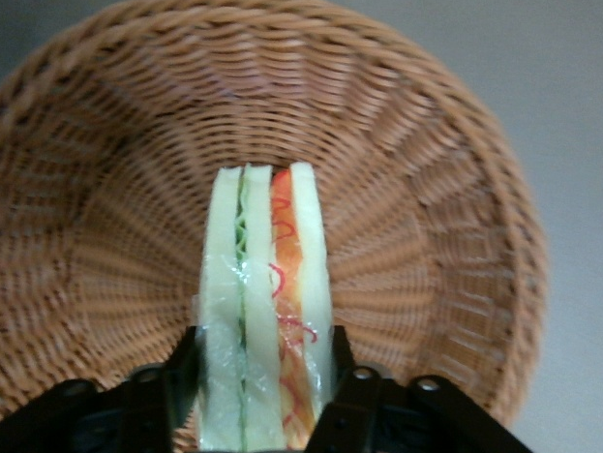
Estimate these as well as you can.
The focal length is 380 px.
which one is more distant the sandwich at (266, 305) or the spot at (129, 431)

the sandwich at (266, 305)

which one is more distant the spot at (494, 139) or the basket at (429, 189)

the basket at (429, 189)

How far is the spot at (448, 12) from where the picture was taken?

approx. 8.3 inches

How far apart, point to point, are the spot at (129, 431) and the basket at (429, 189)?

approx. 6.6 inches

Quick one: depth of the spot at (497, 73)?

approx. 8.4 inches

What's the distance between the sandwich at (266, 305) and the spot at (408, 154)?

approx. 4.2 inches

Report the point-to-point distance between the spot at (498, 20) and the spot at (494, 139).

approx. 3.7 inches

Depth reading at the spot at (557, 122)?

approx. 8.6 inches

